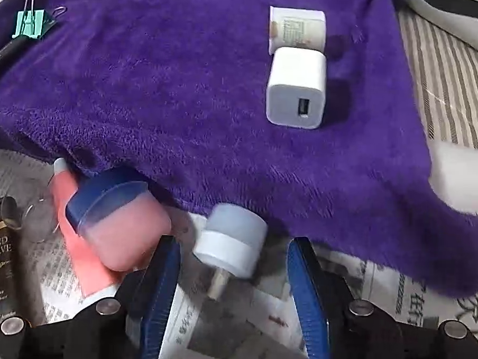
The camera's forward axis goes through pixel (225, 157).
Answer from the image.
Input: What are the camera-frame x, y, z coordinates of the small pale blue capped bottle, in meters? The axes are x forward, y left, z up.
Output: (0.110, 0.000, -0.026)
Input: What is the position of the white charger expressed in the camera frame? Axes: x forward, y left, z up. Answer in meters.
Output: (0.137, -0.028, 0.032)
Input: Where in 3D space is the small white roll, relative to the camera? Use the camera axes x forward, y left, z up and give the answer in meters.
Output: (0.166, -0.036, 0.074)
